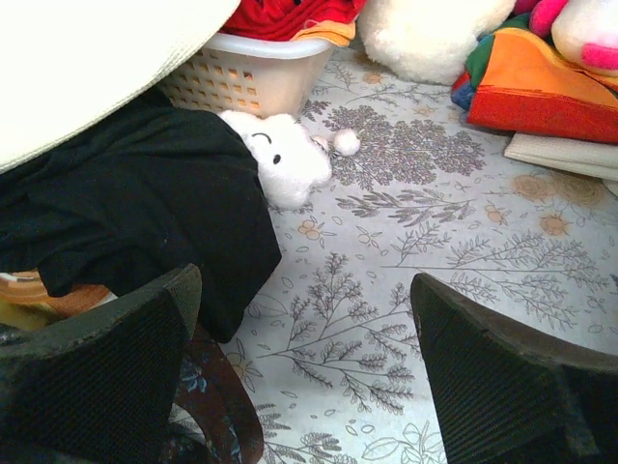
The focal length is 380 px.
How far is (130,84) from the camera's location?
0.180m

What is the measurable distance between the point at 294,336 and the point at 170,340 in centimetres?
10.9

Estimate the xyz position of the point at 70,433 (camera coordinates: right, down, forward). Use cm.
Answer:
(-4.7, 3.8, 7.3)

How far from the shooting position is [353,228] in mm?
271

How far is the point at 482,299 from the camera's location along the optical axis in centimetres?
24.7

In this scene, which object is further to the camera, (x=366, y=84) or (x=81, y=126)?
(x=366, y=84)

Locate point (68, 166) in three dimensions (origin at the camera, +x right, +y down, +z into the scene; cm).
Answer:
(-11.8, -3.5, 18.2)

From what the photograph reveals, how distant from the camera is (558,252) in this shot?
273mm

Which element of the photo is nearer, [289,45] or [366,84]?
[289,45]

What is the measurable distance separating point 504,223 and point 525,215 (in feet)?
0.071

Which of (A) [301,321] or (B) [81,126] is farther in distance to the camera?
(A) [301,321]

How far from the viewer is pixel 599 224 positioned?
287 mm

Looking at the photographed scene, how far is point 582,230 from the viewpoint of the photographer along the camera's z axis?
0.284 meters

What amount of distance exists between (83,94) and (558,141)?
1.084ft

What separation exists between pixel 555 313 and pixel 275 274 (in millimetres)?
186

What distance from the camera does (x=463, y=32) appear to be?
0.339m

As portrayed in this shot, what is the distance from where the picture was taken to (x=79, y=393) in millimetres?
74

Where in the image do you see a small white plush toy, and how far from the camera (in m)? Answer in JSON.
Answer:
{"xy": [285, 164], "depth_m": 0.246}
